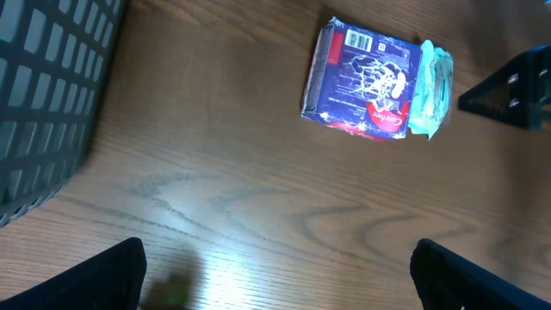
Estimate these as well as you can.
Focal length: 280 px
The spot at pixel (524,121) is seven inches above the table.
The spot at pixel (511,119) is seven inches above the table.
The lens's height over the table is fifteen inches.
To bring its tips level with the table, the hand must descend eleven inches.
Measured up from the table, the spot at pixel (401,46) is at two inches.
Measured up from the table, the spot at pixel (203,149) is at zero inches.
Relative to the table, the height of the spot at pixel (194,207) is zero inches.
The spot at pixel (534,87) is seven inches above the table.
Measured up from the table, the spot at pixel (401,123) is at two inches.
